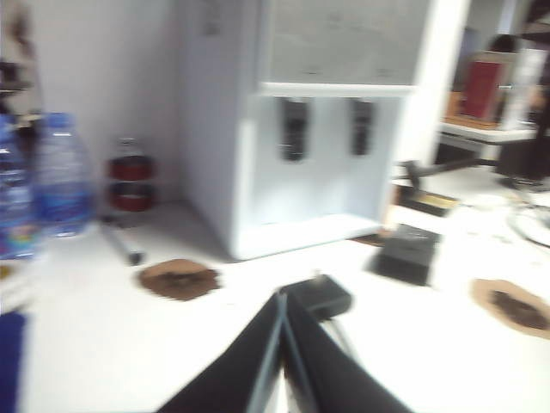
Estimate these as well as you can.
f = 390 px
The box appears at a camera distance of 411mm.
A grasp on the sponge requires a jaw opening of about 61mm.
